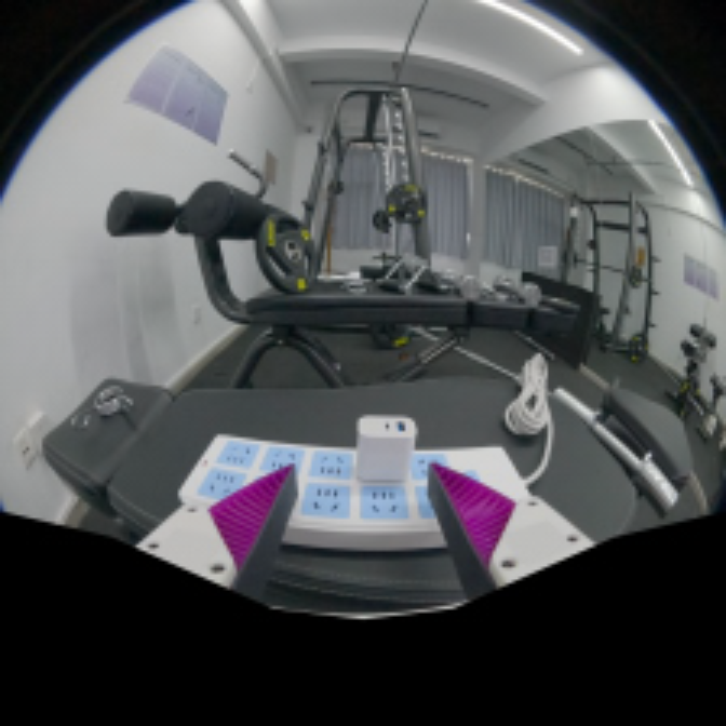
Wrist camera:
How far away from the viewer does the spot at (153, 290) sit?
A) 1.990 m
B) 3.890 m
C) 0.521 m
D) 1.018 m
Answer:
D
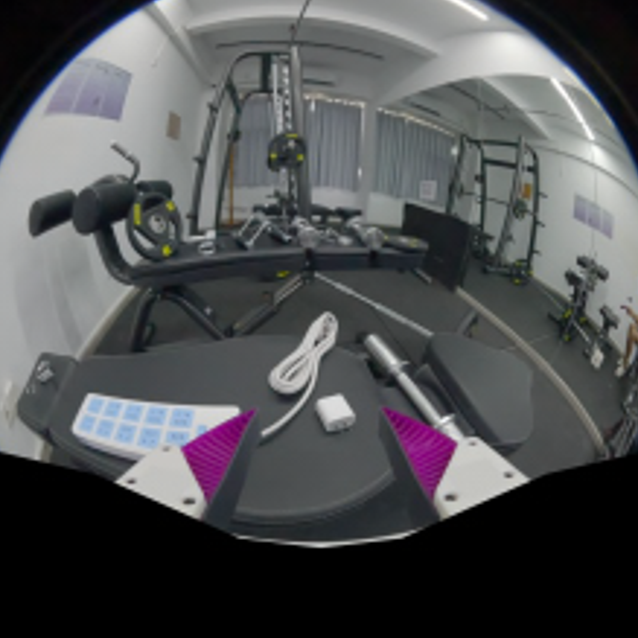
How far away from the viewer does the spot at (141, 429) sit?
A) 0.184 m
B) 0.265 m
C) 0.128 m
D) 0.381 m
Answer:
B
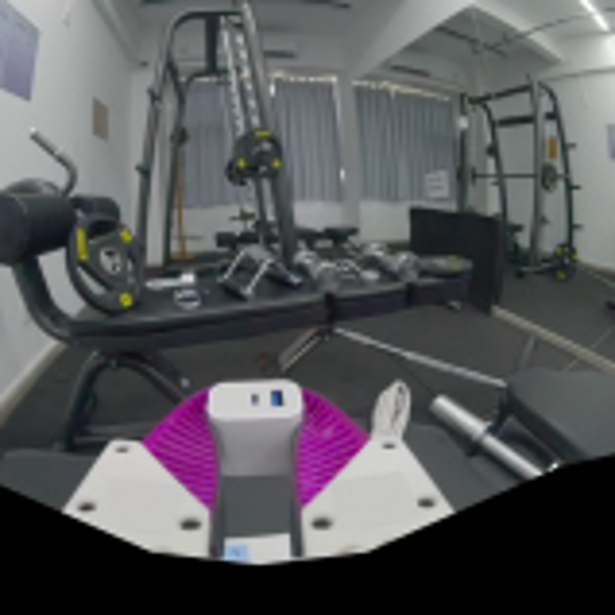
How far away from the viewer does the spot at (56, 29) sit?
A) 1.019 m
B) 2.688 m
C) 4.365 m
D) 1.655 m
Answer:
A
